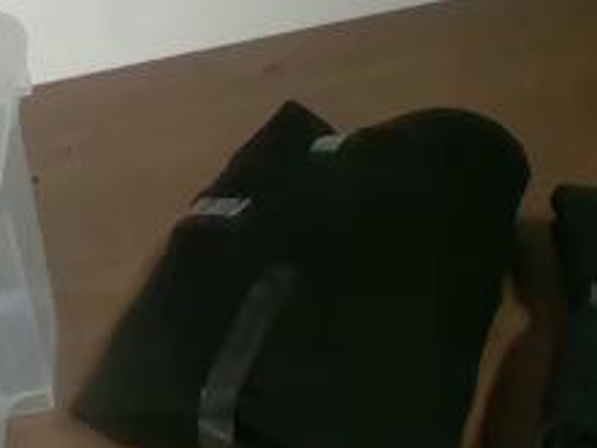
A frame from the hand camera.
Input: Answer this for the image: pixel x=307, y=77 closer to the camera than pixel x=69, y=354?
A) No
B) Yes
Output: A
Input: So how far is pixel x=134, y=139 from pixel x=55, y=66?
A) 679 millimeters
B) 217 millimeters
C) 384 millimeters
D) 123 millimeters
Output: D
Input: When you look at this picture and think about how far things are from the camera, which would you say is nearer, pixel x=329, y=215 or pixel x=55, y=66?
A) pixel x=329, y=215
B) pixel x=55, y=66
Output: A
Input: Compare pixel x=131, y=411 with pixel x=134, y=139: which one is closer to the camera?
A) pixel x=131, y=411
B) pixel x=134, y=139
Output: A
